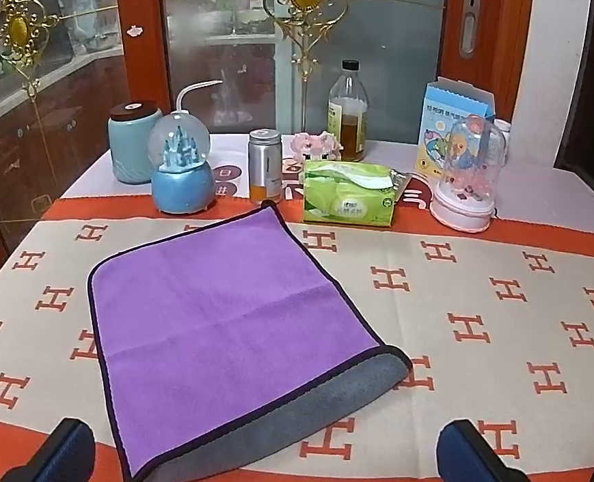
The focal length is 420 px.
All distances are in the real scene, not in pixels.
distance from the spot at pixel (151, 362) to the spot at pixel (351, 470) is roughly 23.0 cm
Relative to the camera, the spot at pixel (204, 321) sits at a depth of 45.5 cm.
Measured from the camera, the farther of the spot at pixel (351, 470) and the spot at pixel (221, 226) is the spot at pixel (221, 226).
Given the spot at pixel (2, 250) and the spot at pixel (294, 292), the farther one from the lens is the spot at pixel (2, 250).
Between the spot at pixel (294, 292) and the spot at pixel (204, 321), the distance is 11.5 cm.
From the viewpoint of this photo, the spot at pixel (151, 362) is 40.6 cm away.
